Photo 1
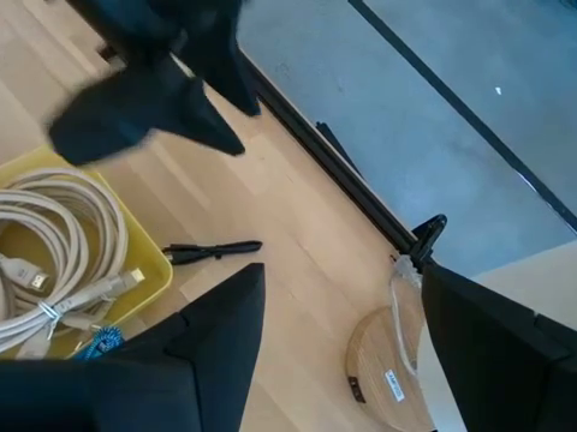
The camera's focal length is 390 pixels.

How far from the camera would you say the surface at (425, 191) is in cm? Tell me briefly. It's about 158.0 cm away.
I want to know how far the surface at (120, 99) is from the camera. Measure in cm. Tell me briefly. Somewhere near 18.4 cm.
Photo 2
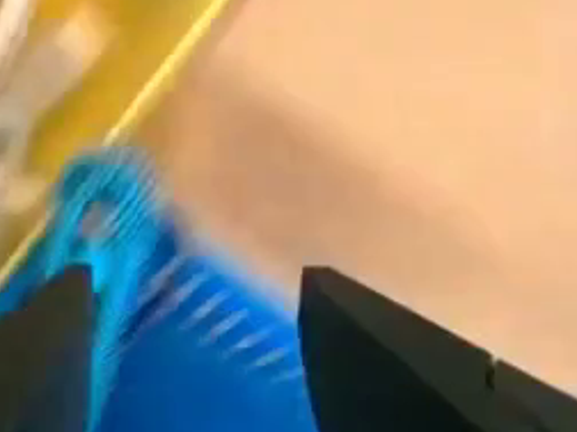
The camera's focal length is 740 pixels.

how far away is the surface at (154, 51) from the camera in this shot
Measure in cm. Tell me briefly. Close to 22.8 cm.
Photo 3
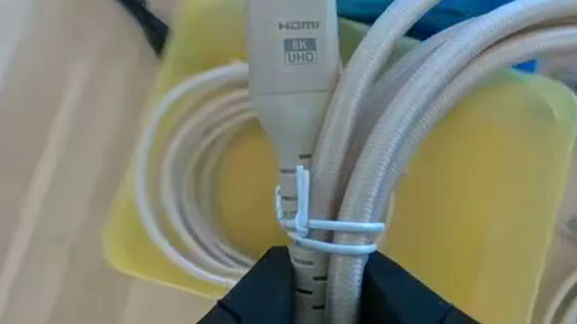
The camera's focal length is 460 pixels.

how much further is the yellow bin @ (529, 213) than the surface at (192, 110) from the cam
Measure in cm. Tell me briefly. 4.9 cm, approximately.
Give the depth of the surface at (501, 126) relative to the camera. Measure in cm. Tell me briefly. It's roughly 34.7 cm from the lens.
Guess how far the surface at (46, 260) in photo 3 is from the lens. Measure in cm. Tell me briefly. Close to 32.6 cm.
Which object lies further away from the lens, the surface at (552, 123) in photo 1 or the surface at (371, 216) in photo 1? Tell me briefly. The surface at (552, 123) in photo 1 is further.
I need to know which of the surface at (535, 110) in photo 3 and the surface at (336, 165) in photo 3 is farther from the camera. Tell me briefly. It's the surface at (535, 110) in photo 3.
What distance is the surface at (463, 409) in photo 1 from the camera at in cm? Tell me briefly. I'd say 8.3 cm.
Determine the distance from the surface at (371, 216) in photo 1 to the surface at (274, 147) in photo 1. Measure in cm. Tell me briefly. That's roughly 15.8 cm.
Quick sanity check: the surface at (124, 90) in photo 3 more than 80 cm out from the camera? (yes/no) no
